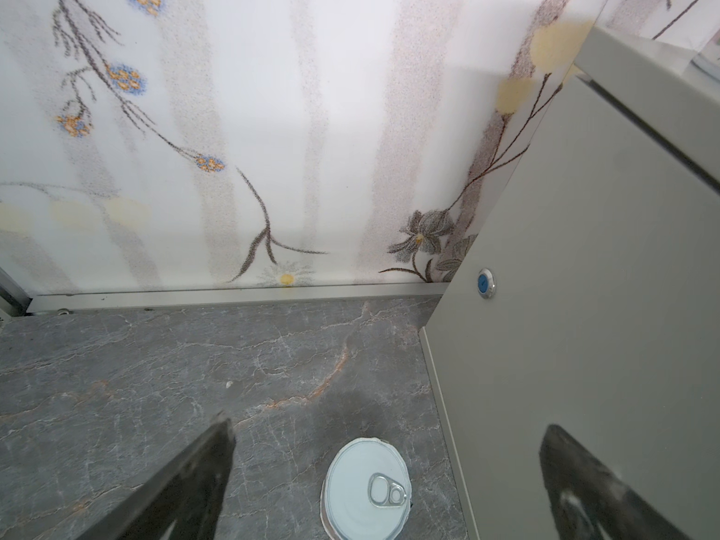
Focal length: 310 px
forward reach from the fingertips to the wall covering: 241 millimeters.
shift to point the gripper at the wall covering: Left by 188 millimeters and up by 55 millimeters.
